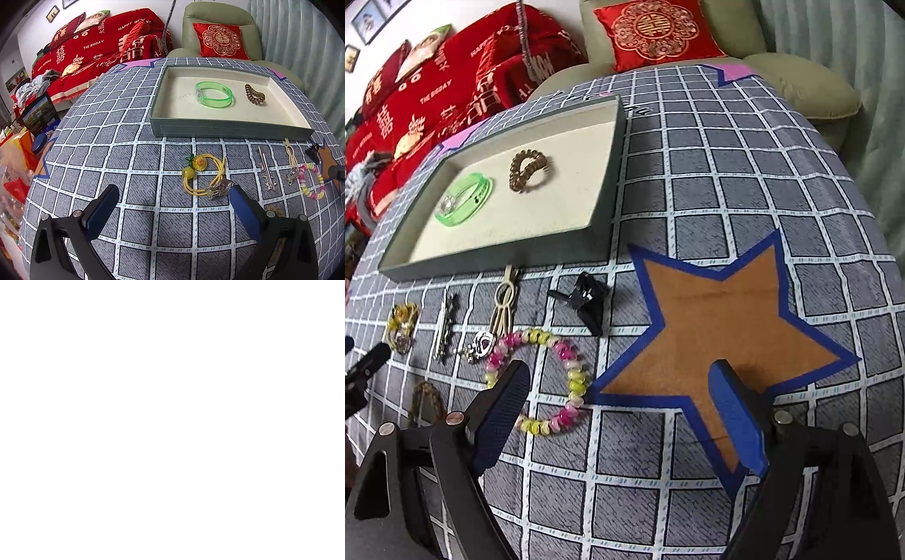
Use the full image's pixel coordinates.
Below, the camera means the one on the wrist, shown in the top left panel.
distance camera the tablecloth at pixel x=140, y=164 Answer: roughly 16.2 centimetres
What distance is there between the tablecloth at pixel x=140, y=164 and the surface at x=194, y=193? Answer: roughly 7.5 centimetres
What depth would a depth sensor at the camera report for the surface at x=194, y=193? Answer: roughly 13.4 centimetres
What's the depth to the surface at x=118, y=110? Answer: roughly 23.5 centimetres
